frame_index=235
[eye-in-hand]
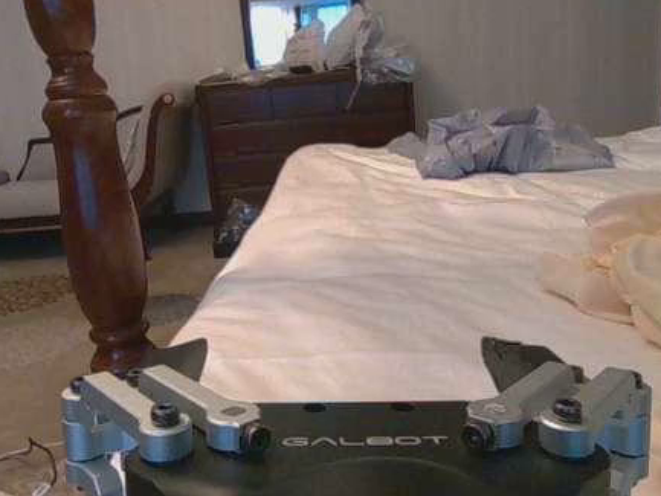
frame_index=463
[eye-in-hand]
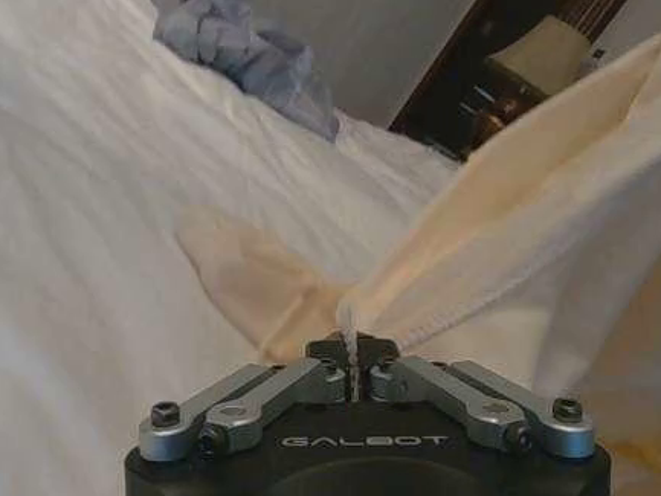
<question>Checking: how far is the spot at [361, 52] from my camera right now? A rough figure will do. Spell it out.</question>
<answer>three hundred seventy centimetres</answer>
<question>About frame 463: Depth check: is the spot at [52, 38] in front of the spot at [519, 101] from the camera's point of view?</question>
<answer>yes</answer>
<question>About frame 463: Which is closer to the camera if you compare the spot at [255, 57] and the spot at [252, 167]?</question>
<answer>the spot at [252, 167]</answer>
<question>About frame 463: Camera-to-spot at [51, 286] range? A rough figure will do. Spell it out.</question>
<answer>thirty-one centimetres</answer>
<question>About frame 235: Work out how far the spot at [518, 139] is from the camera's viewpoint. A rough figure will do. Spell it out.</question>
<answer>one hundred twenty-three centimetres</answer>
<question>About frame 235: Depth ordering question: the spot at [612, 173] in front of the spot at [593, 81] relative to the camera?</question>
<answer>yes</answer>
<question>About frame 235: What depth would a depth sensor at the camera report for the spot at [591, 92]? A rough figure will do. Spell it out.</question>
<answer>three hundred sixty-four centimetres</answer>
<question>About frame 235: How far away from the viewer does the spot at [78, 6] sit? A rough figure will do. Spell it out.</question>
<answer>sixty-nine centimetres</answer>
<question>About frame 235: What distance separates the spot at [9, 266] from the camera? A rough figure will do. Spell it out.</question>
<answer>three hundred twenty-two centimetres</answer>
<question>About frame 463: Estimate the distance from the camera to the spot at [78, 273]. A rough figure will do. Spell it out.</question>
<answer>thirty-three centimetres</answer>
